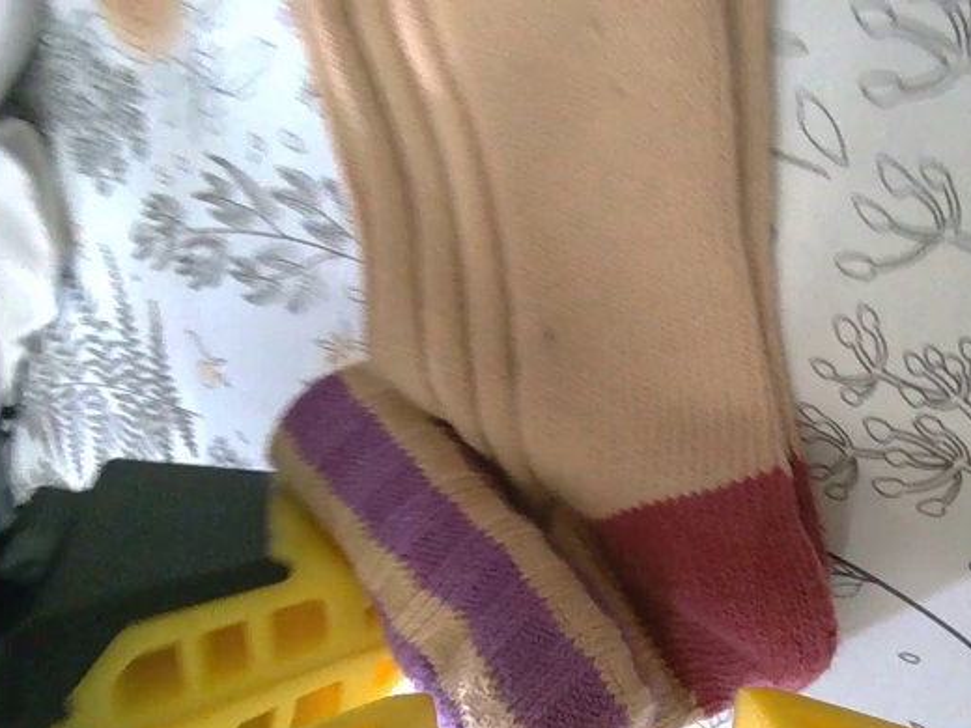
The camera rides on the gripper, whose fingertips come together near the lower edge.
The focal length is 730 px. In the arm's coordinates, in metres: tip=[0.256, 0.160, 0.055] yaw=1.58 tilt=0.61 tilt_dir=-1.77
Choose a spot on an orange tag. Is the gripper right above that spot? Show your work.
Orange tag: at (146, 38)
Going straight down, the gripper lands at: (694, 615)
Error right in the image ≈ -0.163 m
Error up in the image ≈ 0.107 m
Image right, in the arm's axes = (cos(yaw), sin(yaw)) = (cos(1.58), sin(1.58)) = (-0.009, 1.000)
Image up, in the arm's axes = (-sin(yaw), cos(yaw)) = (-1.000, -0.009)
Move = error right · image right + error up · image up = -0.163 · (-0.009, 1.000) + 0.107 · (-1.000, -0.009) = (-0.106, -0.164) m
Target = tip + move = (0.256, 0.160) + (-0.106, -0.164) = (0.150, -0.004) m
Length of the move = √((-0.106)² + (-0.164)²) = 0.195 m
Lined up (within 0.02 m)? 0.195 ≥ 0.02, so no
